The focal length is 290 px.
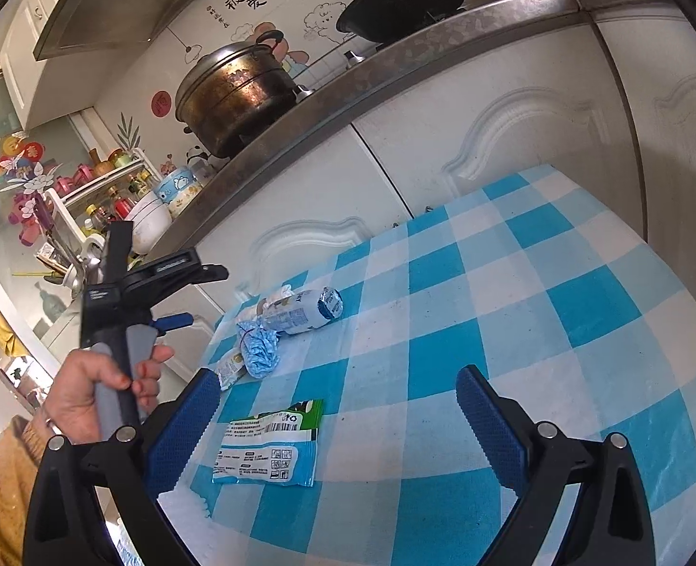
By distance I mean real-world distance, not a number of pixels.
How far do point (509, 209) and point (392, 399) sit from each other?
0.755ft

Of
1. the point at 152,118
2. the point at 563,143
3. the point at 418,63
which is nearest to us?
the point at 418,63

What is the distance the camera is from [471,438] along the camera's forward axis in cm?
13.6

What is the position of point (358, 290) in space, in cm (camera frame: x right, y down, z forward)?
(1.2, 0.8, 32.8)

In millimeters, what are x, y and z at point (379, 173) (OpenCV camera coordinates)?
(43, -144, 368)

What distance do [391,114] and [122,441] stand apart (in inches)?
15.08

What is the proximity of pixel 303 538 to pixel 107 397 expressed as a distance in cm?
18.0

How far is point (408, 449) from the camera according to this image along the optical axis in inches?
6.03

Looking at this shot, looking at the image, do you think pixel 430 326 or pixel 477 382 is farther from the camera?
pixel 430 326

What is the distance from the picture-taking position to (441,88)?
0.942 ft

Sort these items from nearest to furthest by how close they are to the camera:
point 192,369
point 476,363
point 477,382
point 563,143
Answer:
point 477,382
point 476,363
point 563,143
point 192,369

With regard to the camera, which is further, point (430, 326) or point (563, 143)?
point (563, 143)

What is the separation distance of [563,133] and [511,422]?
41.0 cm

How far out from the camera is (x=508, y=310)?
0.187 meters

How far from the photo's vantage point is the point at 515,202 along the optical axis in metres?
0.275

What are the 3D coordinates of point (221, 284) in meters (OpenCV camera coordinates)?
(-0.240, 0.002, 0.520)

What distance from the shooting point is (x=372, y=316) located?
0.915 feet

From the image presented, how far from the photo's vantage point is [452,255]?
0.907ft

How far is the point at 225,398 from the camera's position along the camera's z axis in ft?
1.018

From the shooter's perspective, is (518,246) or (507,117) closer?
(518,246)

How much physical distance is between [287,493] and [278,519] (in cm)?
2.2

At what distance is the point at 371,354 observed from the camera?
23.8 centimetres

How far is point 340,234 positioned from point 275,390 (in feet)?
0.809
